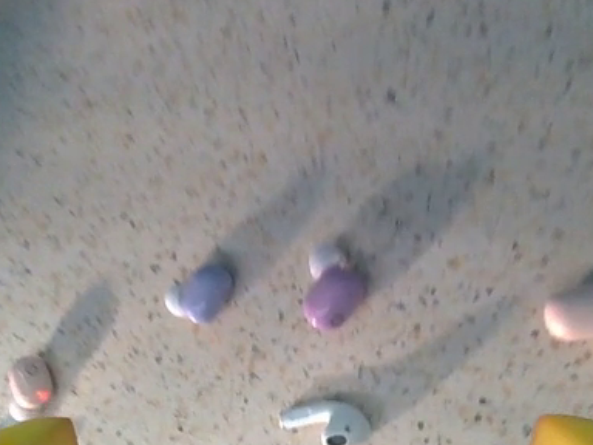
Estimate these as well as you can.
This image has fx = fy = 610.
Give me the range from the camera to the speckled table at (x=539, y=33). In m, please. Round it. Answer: Its depth is about 0.18 meters.
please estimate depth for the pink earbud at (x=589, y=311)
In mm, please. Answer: Close to 163 millimeters.
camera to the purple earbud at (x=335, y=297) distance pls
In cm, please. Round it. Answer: Around 19 centimeters.
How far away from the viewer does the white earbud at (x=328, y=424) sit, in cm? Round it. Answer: Its depth is about 19 centimeters.
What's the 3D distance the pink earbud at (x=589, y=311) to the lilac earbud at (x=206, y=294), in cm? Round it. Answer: Just about 12 centimeters.
